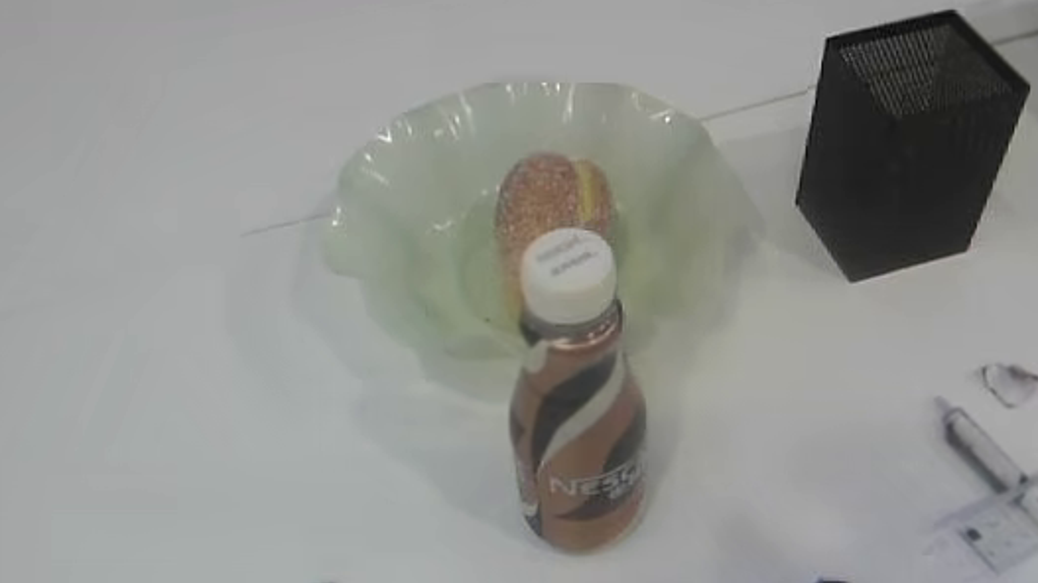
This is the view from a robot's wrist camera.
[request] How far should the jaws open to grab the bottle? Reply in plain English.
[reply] The bottle is approximately 5 cm in width.
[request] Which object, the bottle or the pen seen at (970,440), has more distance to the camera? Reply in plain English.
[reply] Measured from the camera, the farther of the bottle and the pen seen at (970,440) is the pen.
